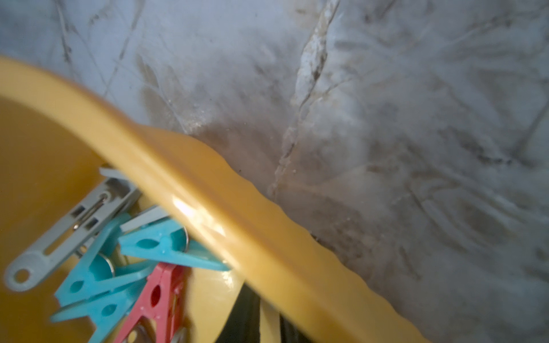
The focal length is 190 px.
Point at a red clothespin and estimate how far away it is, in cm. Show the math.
Position in the image: (157, 306)
Edges: (138, 298), (180, 321)
Span in the image = sqrt((180 - 138)^2 + (321 - 298)^2) = 48 px
Physical span: about 2.5 cm
Distance = focal length * physical span / span in the image = 190 * 2.5 / 48 = 9.9 cm
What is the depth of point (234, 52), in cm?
8.9
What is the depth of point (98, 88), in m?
0.098
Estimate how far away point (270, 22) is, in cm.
8.6
